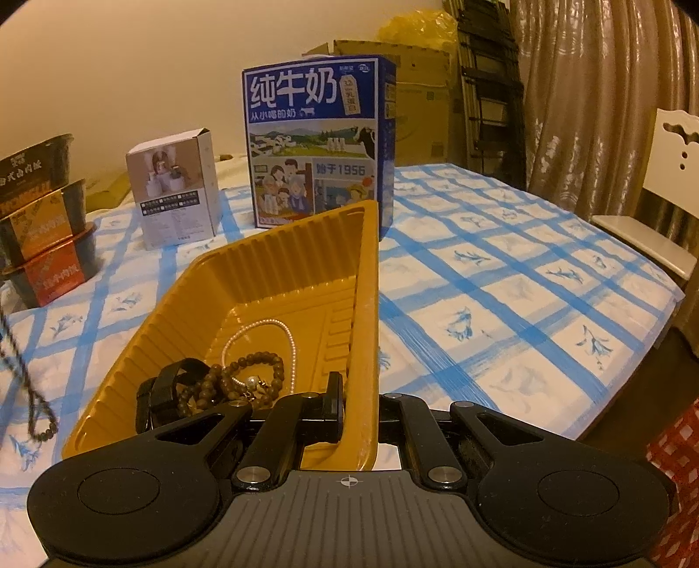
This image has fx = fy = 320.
The spot at pixel 540,108 is more remote from the camera than the spot at pixel 500,383 by one hundred four centimetres.
Between the spot at pixel 449,382 and the spot at pixel 95,263, the one more in the foreground is the spot at pixel 449,382.
Comparing how far the spot at pixel 607,336 and the spot at pixel 163,121 are from the camera, the farther is the spot at pixel 163,121.
The spot at pixel 220,298 sits thirty-one centimetres from the camera.
